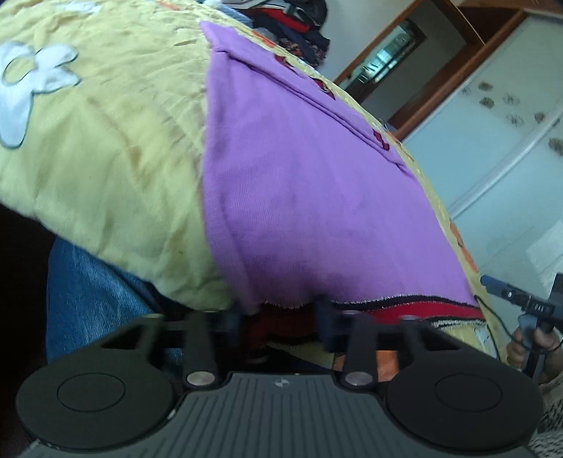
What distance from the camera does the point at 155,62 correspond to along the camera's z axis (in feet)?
0.614

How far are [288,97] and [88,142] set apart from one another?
28.9 cm

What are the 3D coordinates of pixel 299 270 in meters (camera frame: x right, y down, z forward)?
(0.010, 0.022, 0.140)

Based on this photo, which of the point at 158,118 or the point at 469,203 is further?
the point at 469,203

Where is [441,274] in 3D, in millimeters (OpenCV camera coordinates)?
(198, 54, 287)

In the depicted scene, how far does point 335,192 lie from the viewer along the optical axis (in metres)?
0.223

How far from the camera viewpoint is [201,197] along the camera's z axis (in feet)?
0.427

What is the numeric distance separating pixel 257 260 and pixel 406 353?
0.270ft

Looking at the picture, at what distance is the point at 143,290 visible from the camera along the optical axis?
132 millimetres

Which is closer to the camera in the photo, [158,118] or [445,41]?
[158,118]

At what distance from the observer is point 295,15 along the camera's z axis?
1569 millimetres

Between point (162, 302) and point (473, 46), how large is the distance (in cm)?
356.0

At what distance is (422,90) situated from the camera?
96.92 inches

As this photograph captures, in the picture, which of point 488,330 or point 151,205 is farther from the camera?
point 488,330

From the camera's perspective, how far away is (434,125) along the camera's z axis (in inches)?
54.82

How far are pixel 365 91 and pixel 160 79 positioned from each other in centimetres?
446.8

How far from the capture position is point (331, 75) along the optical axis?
2331 millimetres
